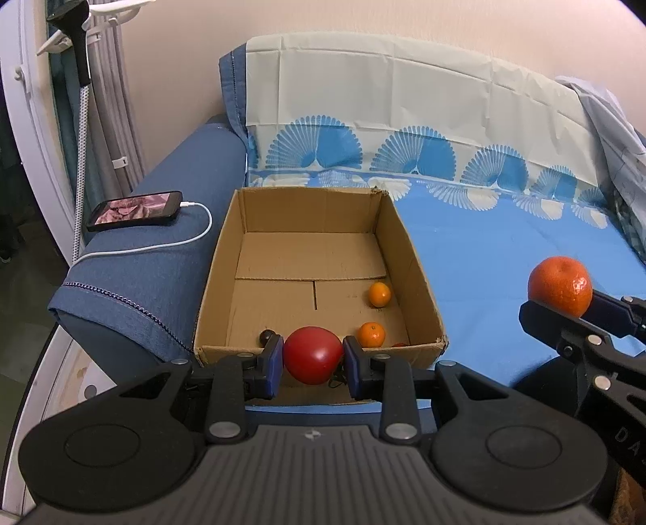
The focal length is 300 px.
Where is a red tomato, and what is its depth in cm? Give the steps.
Location: (313, 350)
Edge pixels: (296, 379), (324, 329)
Apparent span = √((324 − 296)² + (379 − 329)²) = 57 px
True span ≈ 2.8 cm
Distance from the camera = focal length × true span ÷ apparent span = 300 × 2.8 ÷ 57 = 14.7 cm
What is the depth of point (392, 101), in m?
0.723
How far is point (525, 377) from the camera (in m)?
0.389
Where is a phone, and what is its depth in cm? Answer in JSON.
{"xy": [153, 208], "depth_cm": 40.8}
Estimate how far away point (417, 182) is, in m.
0.827
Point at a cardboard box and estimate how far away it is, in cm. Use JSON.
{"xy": [299, 257], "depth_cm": 55.5}
